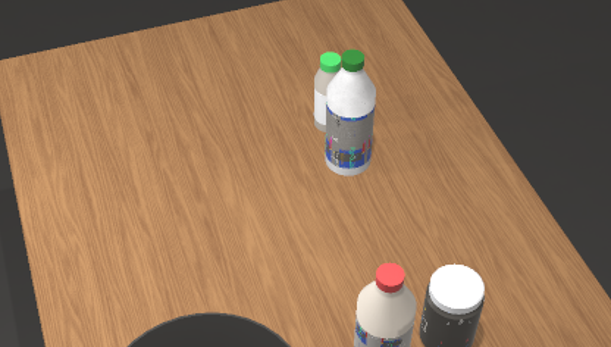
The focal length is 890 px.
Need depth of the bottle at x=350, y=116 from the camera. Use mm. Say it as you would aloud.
one thousand one hundred eighty-four millimetres
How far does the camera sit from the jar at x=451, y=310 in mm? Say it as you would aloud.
nine hundred ninety-four millimetres
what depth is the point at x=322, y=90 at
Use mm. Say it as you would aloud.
one thousand two hundred seventy millimetres
